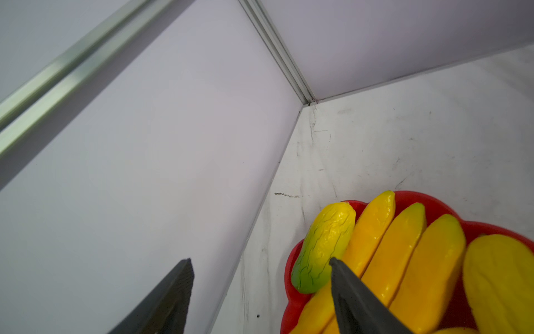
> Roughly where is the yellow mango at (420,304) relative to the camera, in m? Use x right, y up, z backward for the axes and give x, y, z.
(0.150, -0.124, -0.178)
